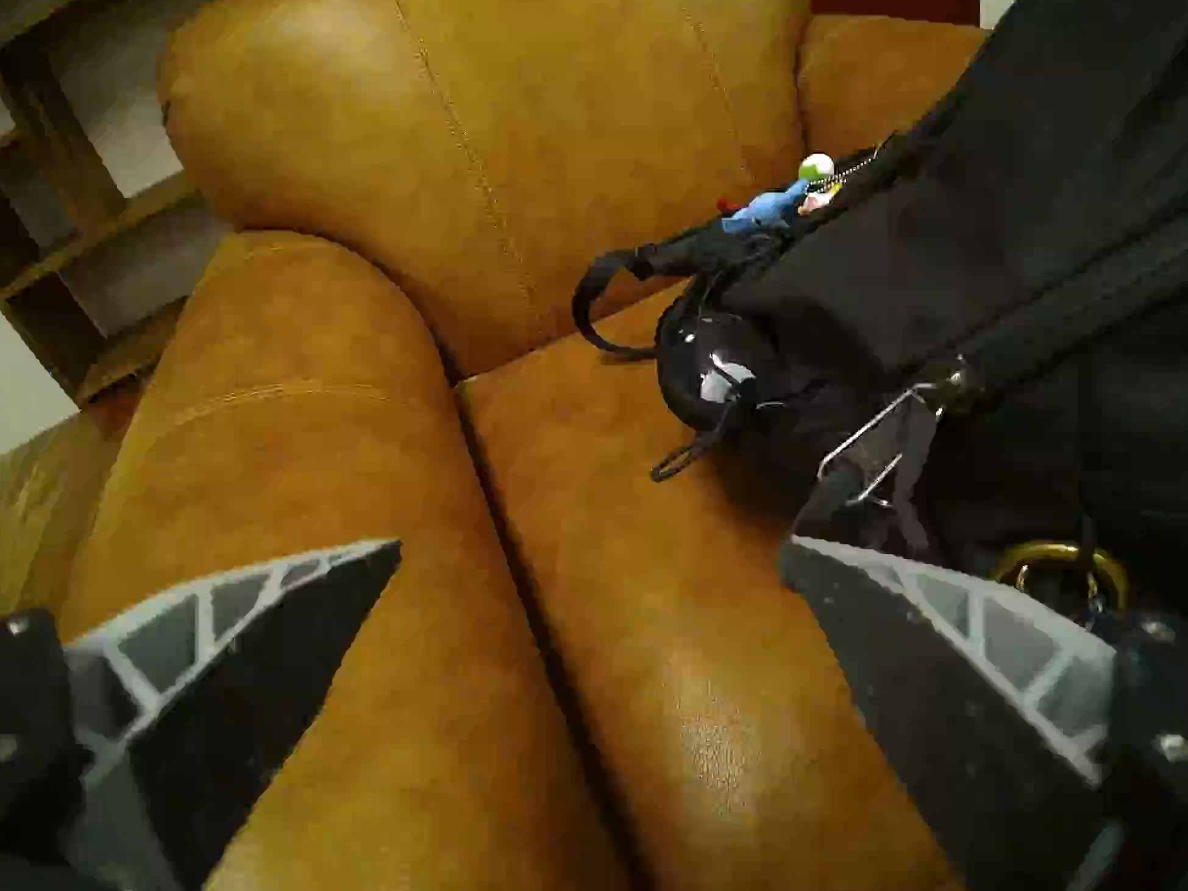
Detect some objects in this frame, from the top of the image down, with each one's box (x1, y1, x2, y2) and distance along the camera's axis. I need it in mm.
- blue figurine keychain: [722, 153, 842, 235], 406 mm
- wooden shelf: [4, 275, 108, 399], 1245 mm
- wooden shelf: [74, 298, 187, 406], 1325 mm

